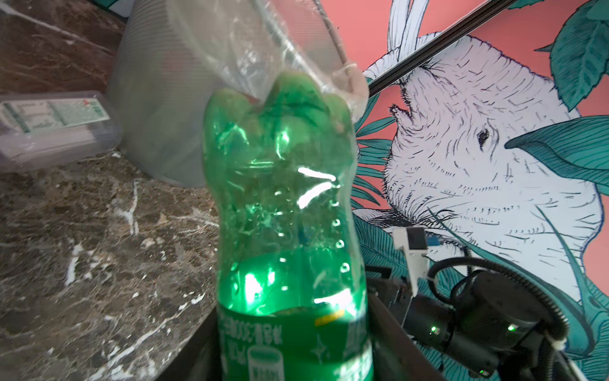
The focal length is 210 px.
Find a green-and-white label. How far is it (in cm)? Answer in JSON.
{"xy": [77, 109], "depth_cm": 23.1}
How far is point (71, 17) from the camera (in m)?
0.316
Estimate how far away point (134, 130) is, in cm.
27.2
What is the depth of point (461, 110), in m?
0.653
